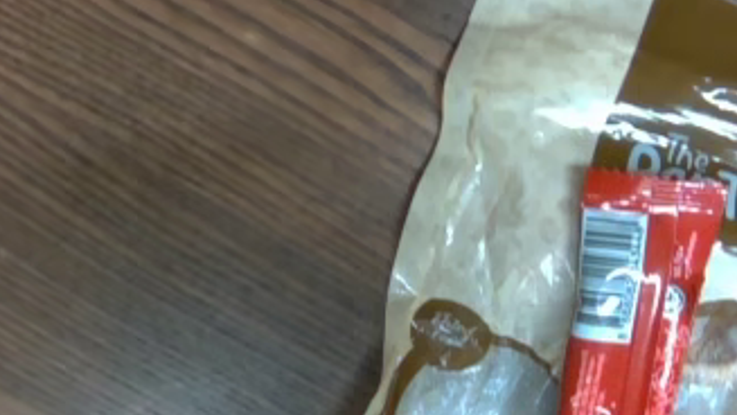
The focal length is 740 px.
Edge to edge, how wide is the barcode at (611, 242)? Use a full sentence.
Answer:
The width of the barcode at (611, 242) is 0.6 inches.
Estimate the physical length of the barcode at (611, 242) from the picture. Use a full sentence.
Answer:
The real-world length of the barcode at (611, 242) comes to approximately 1.2 inches.
